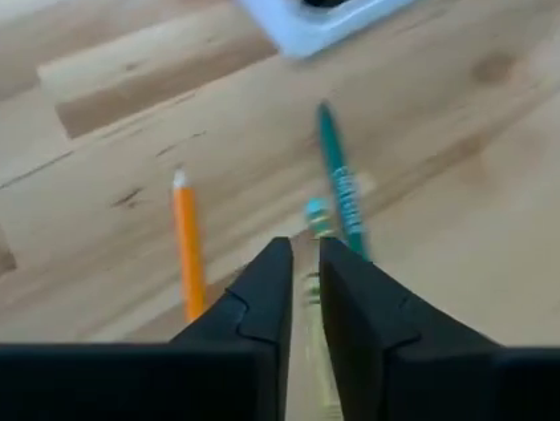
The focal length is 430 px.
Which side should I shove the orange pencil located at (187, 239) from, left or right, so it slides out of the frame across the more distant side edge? left
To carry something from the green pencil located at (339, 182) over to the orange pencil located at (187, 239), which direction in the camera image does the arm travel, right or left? left
